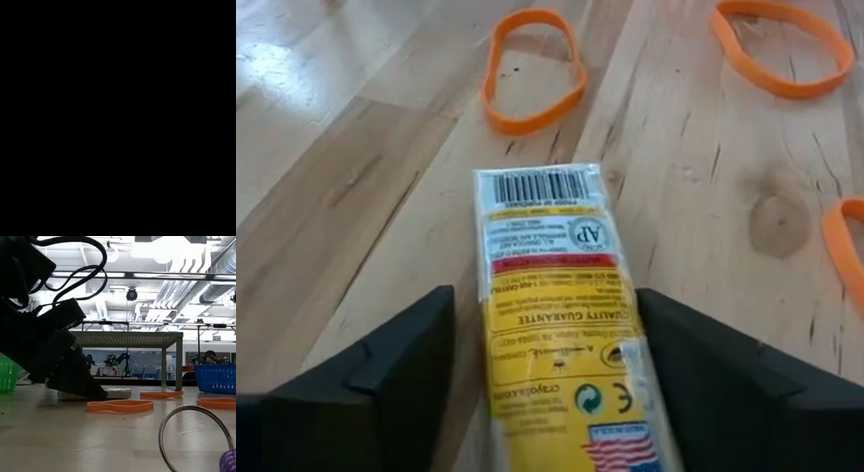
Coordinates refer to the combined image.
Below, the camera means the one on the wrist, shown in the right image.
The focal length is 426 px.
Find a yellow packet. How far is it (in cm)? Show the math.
Pixel: (555, 315)
Edges: (485, 328), (637, 315)
Size in the image = sqrt((637 - 485)**2 + (328 - 315)**2) = 153 px
Real size ~ 3.5 cm
Depth = focal length * real size / size in the image = 426 * 3.5 / 153 = 9.7 cm
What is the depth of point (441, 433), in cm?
9.5
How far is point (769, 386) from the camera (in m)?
0.060
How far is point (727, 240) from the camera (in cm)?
12.3
